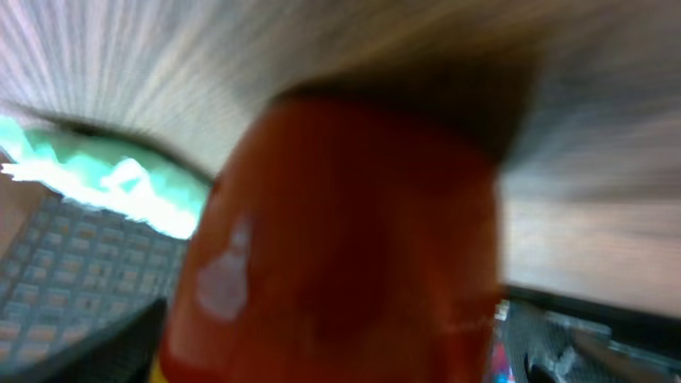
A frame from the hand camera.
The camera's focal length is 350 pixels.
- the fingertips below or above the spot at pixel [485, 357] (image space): above
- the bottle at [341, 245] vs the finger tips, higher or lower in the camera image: higher
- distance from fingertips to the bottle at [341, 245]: 48 mm
